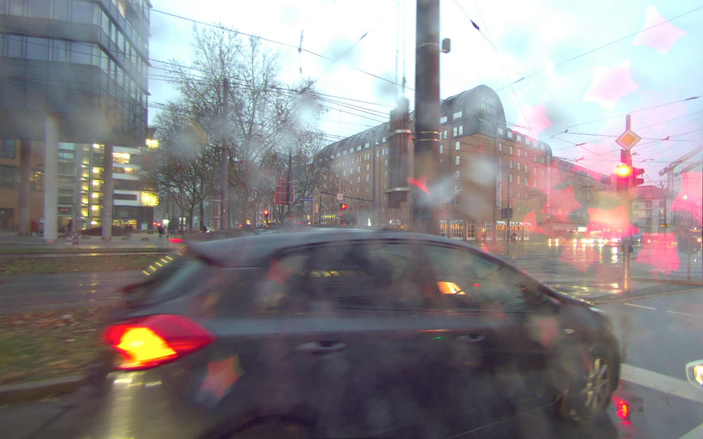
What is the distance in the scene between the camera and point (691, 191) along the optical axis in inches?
359

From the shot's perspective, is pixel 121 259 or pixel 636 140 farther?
pixel 121 259

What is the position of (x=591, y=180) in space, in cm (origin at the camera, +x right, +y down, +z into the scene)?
(684, -115, 1036)

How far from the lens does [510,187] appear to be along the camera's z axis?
7449 centimetres

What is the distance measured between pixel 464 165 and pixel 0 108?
6355cm

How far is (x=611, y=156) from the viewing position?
10.0 m

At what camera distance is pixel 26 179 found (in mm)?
36505

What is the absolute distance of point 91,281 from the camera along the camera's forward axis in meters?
9.75

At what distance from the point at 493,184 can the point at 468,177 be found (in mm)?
5798

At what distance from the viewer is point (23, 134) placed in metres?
35.7

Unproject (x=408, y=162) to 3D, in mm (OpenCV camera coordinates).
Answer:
(898, -952, 5966)

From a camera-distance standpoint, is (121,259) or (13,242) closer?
(121,259)

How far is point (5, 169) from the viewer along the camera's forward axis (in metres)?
53.9

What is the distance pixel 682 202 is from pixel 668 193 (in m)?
0.37

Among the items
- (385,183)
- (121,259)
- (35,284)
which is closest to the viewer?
(385,183)

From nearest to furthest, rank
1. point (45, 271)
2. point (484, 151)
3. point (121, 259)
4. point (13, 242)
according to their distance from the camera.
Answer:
point (45, 271) < point (121, 259) < point (13, 242) < point (484, 151)

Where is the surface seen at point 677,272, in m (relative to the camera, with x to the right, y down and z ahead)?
(11.28, 1.70, 12.59)

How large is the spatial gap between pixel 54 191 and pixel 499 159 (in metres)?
68.6

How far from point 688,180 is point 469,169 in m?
60.7

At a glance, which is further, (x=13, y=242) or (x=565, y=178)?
(x=13, y=242)

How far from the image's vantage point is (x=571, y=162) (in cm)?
1059

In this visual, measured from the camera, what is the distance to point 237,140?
33953mm

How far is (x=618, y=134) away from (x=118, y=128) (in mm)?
37659
